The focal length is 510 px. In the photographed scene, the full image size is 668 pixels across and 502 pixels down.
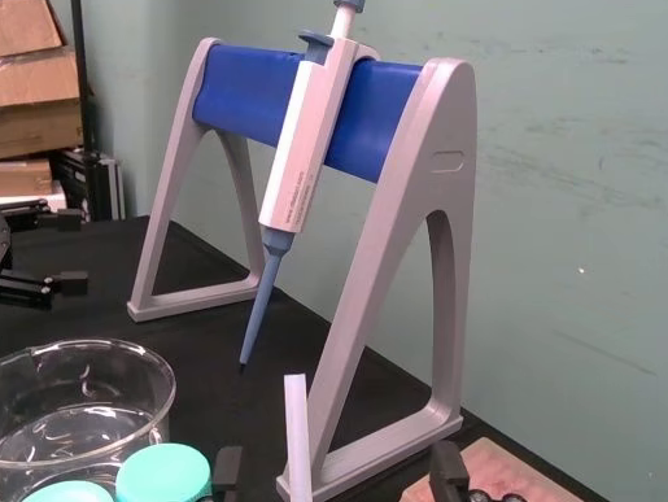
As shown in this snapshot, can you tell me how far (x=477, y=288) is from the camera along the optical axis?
737 millimetres

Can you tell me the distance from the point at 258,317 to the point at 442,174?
6.03 inches

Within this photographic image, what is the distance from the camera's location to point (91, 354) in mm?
260

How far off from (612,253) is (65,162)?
5.287ft

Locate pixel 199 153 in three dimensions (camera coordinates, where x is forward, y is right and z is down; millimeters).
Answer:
(1262, -334, -240)

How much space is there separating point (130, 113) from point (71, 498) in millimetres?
1547

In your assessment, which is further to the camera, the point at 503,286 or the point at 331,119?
the point at 503,286

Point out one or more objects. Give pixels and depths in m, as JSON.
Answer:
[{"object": "stirring rod", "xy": [300, 470], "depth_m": 0.153}]

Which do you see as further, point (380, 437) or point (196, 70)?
point (196, 70)

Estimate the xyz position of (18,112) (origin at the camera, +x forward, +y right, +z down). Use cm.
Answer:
(156.9, -98.7, -43.6)

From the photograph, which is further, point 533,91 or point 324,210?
point 324,210

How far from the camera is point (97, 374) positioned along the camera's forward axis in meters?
0.26

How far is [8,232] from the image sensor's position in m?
0.37

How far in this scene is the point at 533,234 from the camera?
665mm

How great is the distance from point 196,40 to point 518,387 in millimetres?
1002

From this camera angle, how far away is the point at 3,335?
467mm

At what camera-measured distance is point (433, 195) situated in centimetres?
29.2

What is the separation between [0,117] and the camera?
1545 millimetres
